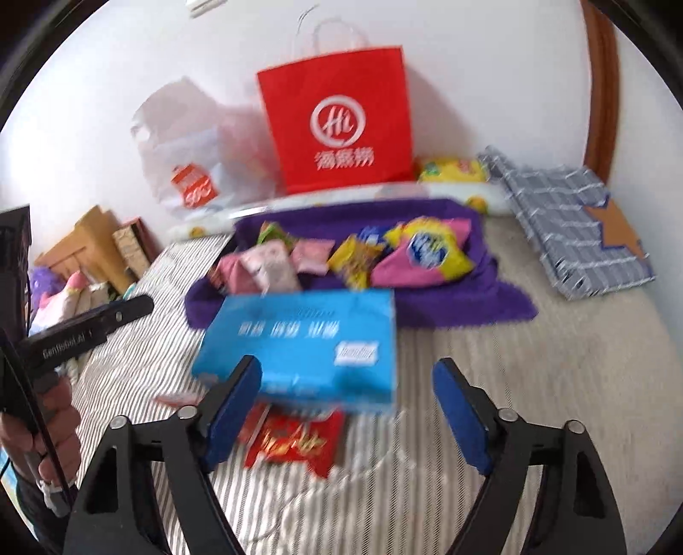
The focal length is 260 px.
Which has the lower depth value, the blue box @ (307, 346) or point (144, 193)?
the blue box @ (307, 346)
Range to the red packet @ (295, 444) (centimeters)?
15.1 centimeters
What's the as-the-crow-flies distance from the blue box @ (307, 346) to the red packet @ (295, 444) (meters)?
0.069 meters
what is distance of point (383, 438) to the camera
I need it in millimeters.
174 millimeters
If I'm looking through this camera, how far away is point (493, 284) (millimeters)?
218 millimeters
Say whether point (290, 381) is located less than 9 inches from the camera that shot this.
yep
